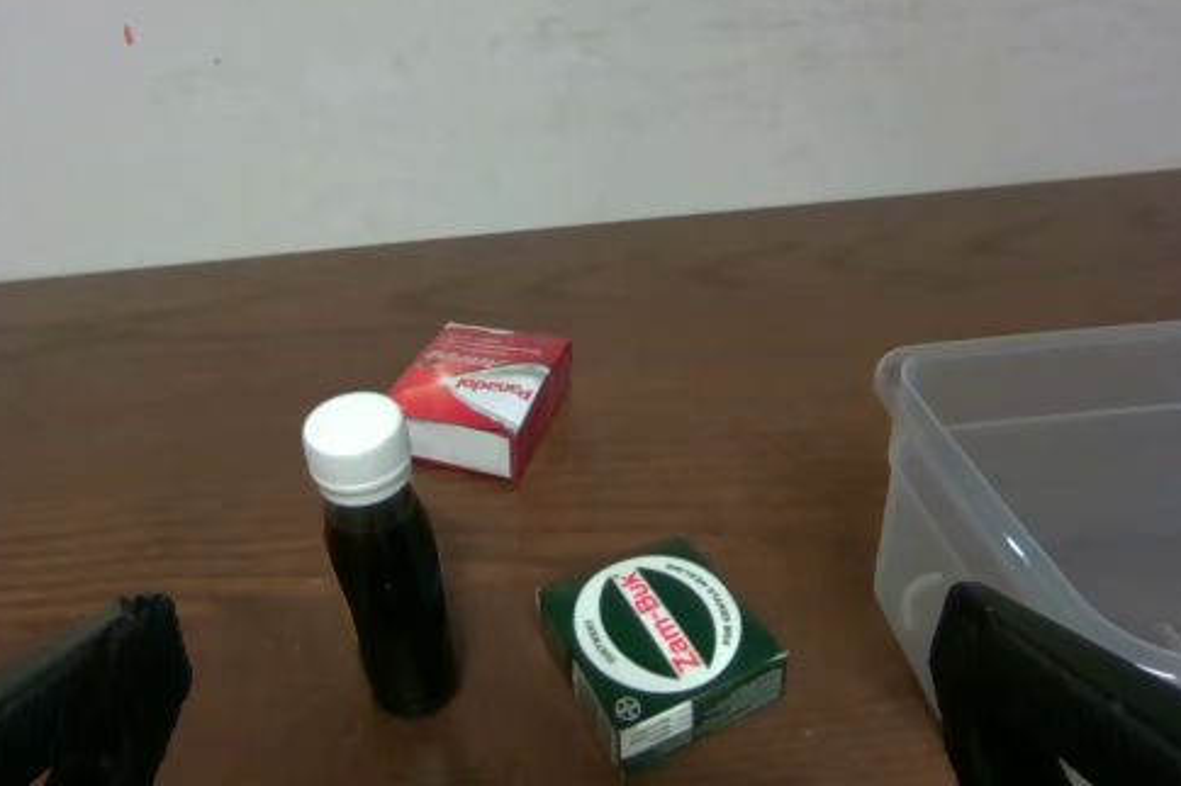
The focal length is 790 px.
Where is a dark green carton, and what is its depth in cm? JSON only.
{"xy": [670, 660], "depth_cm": 25.0}
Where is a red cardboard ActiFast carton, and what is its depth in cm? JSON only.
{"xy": [480, 388], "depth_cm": 37.6}
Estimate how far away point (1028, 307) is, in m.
0.471
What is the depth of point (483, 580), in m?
0.319
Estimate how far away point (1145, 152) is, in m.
0.615
